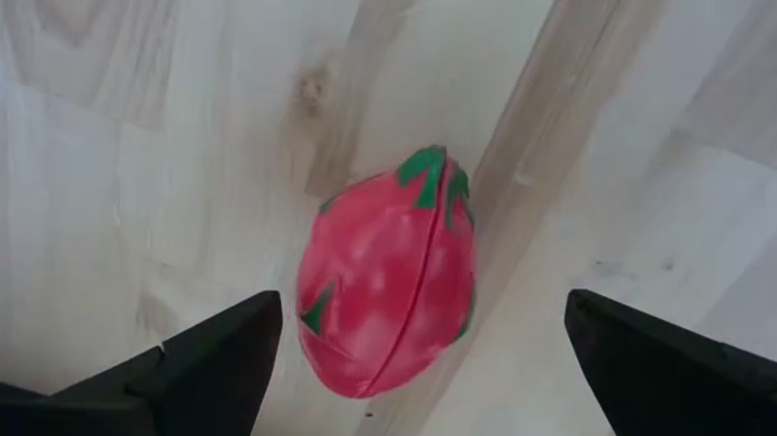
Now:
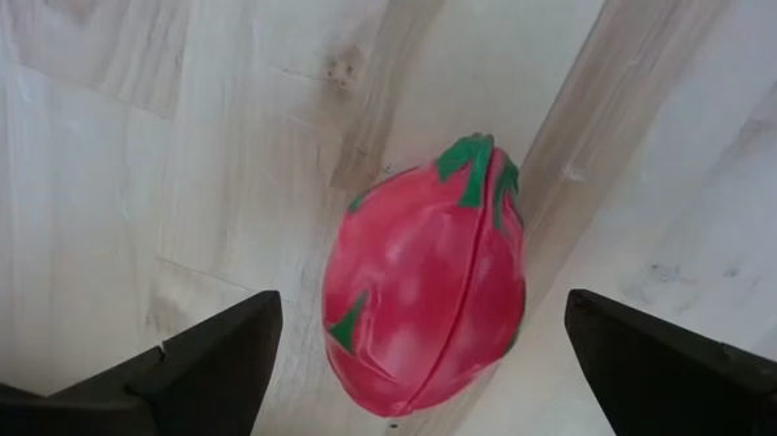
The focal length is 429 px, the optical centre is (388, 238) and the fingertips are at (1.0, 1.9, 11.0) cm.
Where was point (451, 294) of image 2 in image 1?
[407, 285]
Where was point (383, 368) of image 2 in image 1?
[349, 351]
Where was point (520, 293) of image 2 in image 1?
[469, 283]
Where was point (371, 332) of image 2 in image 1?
[337, 319]
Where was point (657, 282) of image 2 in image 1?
[603, 276]
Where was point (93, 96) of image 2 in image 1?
[87, 114]
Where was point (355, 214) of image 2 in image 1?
[325, 216]
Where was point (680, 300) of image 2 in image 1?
[624, 292]
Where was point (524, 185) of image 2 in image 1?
[476, 189]
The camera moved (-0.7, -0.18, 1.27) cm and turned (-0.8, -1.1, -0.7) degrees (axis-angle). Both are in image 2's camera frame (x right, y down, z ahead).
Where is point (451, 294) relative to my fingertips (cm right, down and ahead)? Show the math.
Same point in image 1: (407, 285)
Lens distortion: small
Without the rotation = (407, 285) rotated by (0.8, 1.1, 0.7) degrees = (415, 279)
Parallax in x = 415 - 451 = -36 px
Pixels from centre = 415 - 388 = 27 px
Depth = (focal length × move right - pixels from centre × move ahead) / parallax = (429 × (-0.7) - 27 × 1.27) / (-36) = (-300.3 - 34.29) / (-36) = -334.59 / (-36) = 9.3 cm
Right of the camera = (x - centre x) × depth / focal length = (451 - 388) × 9.3 / 429 = 1.4 cm
Down from the camera = (y - centre y) × depth / focal length = (294 - 238) × 9.3 / 429 = 1.2 cm
Offset = (right, down, depth) - fingertips = (1.4, 1.2, 9.3) - (1.0, 1.9, 11.0) = (0.4, -0.7, -1.7) cm
Between the fingers? maybe
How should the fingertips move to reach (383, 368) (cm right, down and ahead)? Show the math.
Same point in image 1: (349, 351)
Lens distortion: small
Without the rotation = (349, 351) rotated by (0.8, 1.1, 0.7) degrees = (356, 344)
Parallax in x = 356 - 383 = -27 px
Pixels from centre = 356 - 388 = -32 px
Depth = (focal length × move right - pixels from centre × move ahead) / parallax = (429 × (-0.7) - (-32) × 1.27) / (-27) = (-300.3 - (-40.64)) / (-27) = -259.66 / (-27) = 9.6 cm
Right of the camera = (x - centre x) × depth / focal length = (383 - 388) × 9.6 / 429 = -0.1 cm
Down from the camera = (y - centre y) × depth / focal length = (368 - 238) × 9.6 / 429 = 2.9 cm
Offset = (right, down, depth) - fingertips = (-0.1, 2.9, 9.6) - (1.0, 1.9, 11.0) = (-1.1, 1.0, -1.4) cm
Between the fingers? yes
